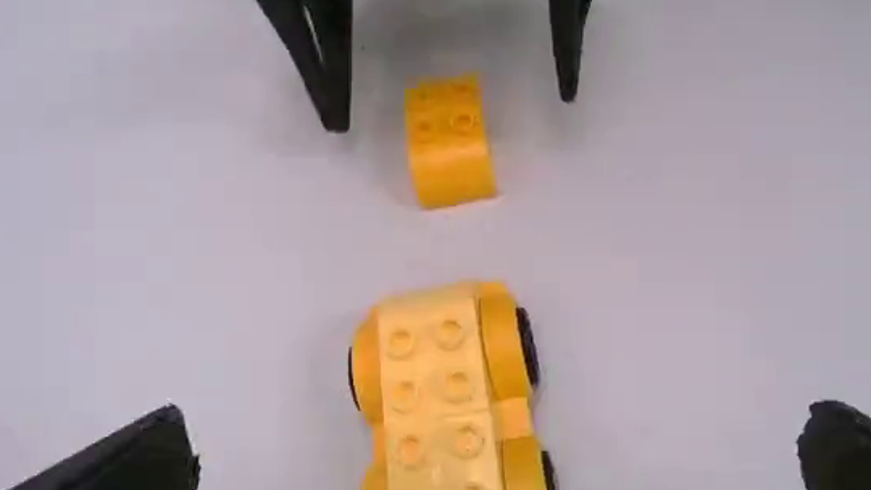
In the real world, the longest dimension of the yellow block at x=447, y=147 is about 0.053 meters.
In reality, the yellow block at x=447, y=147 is 0.031 meters wide.
